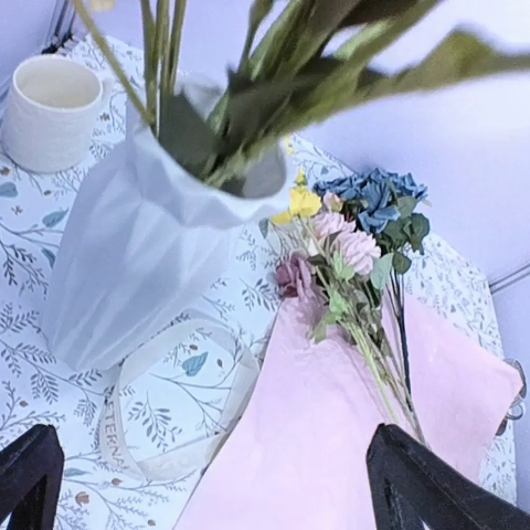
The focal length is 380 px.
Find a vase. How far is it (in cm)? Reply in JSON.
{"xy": [149, 236], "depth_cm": 13.6}
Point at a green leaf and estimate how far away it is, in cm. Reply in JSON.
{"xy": [383, 265], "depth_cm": 47.4}
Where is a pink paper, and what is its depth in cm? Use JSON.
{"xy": [289, 469], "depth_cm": 33.5}
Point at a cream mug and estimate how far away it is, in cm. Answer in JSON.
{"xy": [49, 129], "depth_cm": 31.3}
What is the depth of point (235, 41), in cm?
51.3
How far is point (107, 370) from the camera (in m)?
0.304
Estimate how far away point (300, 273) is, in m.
0.410
